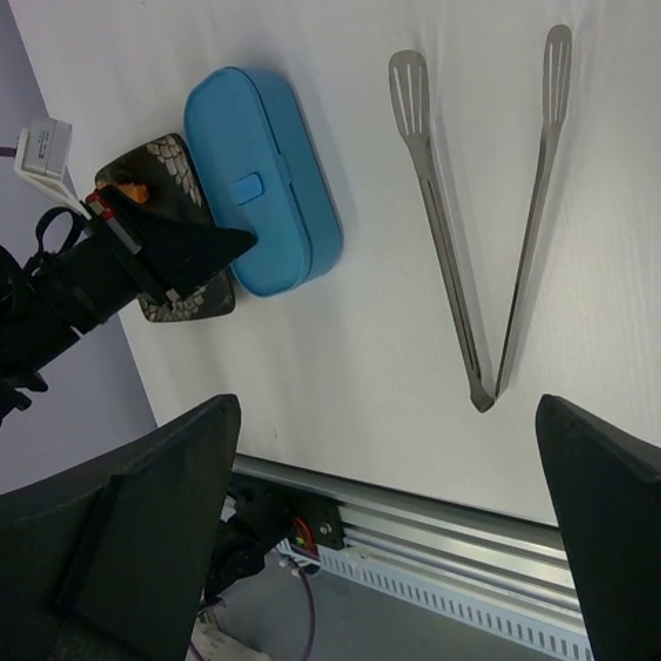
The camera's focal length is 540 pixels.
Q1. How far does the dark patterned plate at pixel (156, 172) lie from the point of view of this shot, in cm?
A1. 58.4 cm

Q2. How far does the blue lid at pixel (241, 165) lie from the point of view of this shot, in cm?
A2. 45.4 cm

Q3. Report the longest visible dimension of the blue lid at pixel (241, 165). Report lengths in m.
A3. 0.186 m

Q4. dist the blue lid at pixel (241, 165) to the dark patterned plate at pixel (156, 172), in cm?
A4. 18.7 cm

